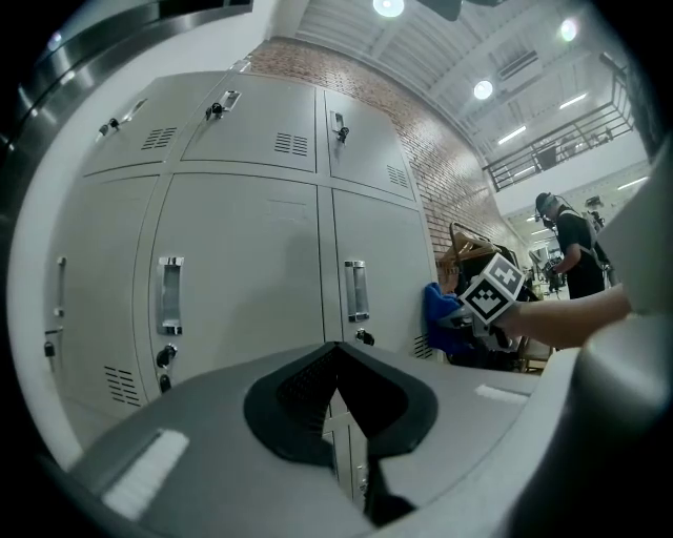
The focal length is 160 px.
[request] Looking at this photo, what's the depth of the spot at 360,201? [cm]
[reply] 31.8
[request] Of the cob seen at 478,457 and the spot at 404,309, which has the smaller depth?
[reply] no cob in view
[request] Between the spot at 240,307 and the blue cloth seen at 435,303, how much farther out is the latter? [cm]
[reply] 10.8
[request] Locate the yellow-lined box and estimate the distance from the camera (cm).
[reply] not in view
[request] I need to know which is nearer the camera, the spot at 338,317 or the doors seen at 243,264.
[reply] doors seen at 243,264
